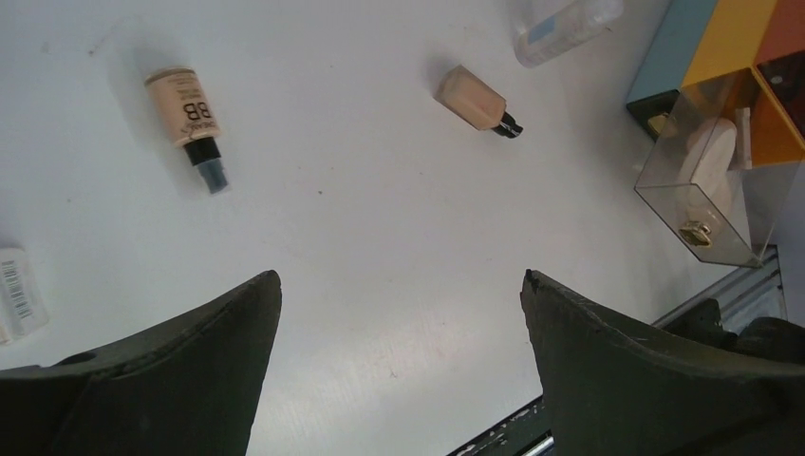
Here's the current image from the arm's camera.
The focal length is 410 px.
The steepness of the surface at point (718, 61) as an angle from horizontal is 90 degrees.
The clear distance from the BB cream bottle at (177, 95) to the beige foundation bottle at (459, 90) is 20.8 centimeters.
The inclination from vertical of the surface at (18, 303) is 0 degrees.
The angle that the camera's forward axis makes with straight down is 25 degrees.
